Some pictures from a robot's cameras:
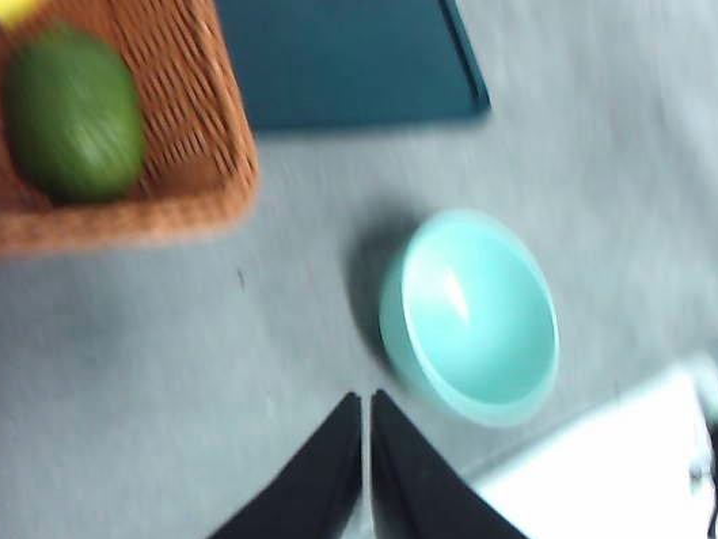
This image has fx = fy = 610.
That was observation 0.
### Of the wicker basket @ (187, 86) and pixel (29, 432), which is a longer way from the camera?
the wicker basket @ (187, 86)

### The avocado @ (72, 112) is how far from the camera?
about 26.1 cm

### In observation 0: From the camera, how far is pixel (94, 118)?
about 26.5 cm

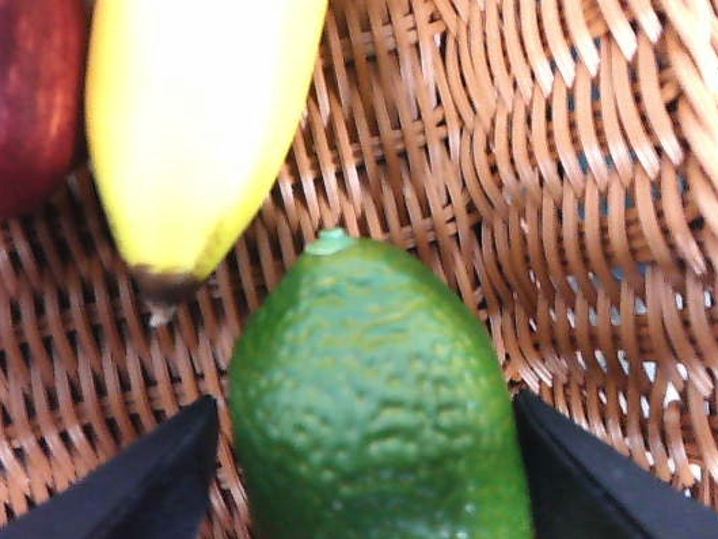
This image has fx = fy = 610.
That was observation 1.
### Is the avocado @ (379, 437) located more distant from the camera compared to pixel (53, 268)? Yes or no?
no

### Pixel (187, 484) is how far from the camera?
about 10.6 cm

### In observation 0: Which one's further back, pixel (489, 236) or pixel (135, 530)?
pixel (489, 236)

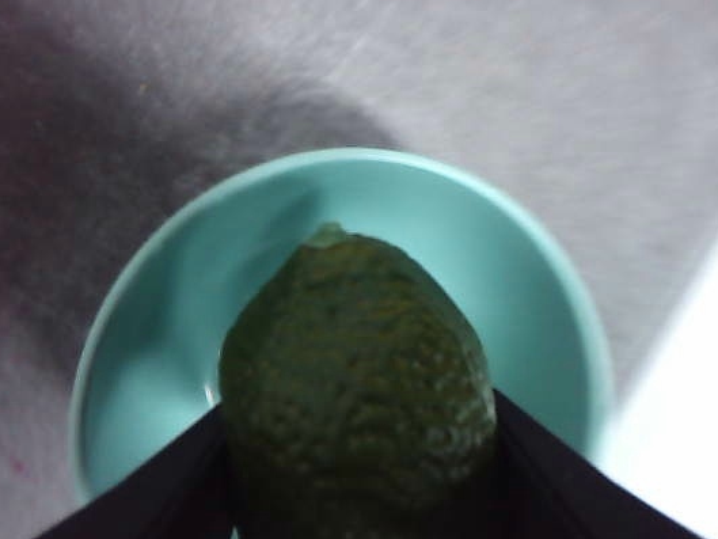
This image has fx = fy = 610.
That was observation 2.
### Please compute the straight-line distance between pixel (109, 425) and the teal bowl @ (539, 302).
about 11.2 cm

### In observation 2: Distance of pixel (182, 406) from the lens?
about 16.1 cm

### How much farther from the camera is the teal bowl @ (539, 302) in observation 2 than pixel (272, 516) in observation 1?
6.7 cm

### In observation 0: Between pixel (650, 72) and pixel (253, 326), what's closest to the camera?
pixel (253, 326)

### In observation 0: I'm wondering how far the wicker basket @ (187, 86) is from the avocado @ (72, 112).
about 6.2 cm

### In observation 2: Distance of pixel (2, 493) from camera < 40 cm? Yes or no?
yes

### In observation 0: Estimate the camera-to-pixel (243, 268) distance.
about 34.3 cm

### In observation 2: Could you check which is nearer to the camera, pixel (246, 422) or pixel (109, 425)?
pixel (246, 422)

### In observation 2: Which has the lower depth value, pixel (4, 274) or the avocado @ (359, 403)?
the avocado @ (359, 403)

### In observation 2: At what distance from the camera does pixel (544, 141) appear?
about 21.2 cm

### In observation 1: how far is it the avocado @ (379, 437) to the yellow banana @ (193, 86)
about 6.7 cm

